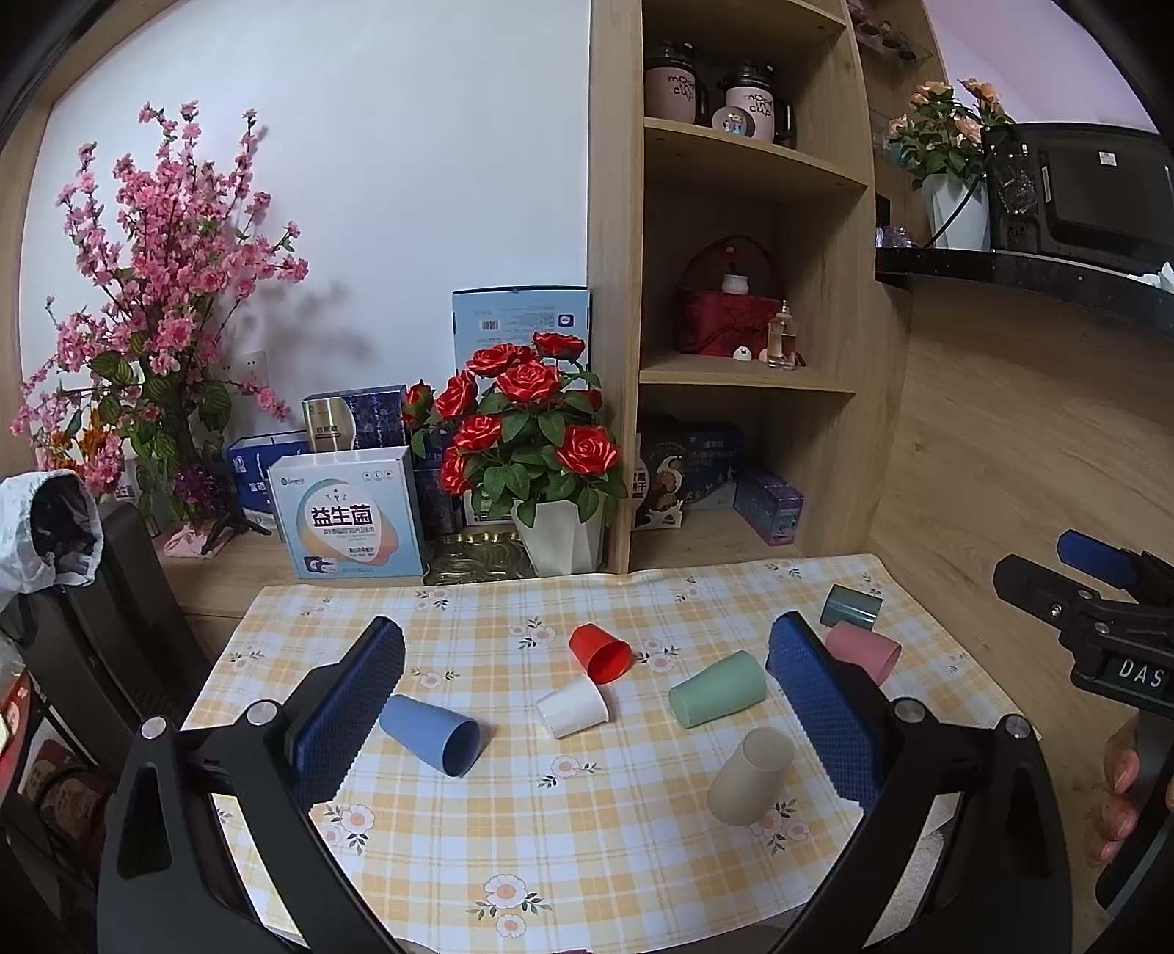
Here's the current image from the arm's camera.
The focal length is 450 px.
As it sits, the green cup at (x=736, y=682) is 0.07 meters tall.
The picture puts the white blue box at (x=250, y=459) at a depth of 0.84 meters.
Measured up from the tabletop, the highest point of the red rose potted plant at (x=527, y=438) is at 0.37 meters.
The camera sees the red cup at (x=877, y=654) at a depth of 0.48 meters.
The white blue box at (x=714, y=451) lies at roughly 1.00 meters from the camera.
